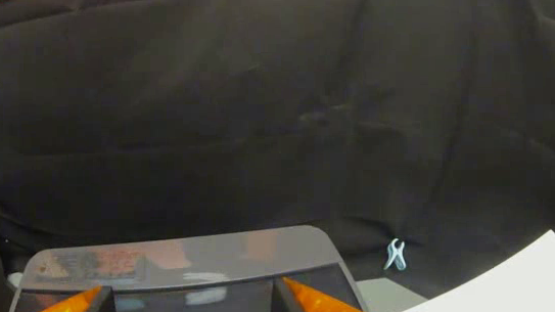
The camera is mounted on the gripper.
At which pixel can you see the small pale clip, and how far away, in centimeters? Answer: [397, 255], 114.0 centimetres
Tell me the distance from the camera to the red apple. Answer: I don't see a red apple.
